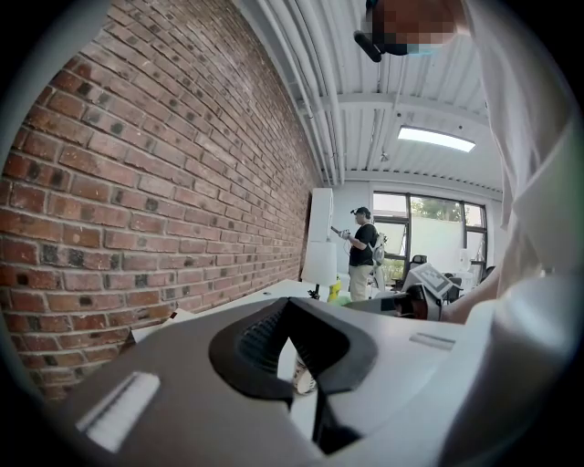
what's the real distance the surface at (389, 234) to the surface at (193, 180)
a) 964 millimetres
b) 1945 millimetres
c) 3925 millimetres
c)
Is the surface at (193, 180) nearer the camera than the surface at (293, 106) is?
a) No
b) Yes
b)
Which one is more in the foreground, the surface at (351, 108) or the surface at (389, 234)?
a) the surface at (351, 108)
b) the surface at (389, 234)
a)
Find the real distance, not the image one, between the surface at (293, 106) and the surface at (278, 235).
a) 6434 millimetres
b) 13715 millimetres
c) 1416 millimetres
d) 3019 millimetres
c)
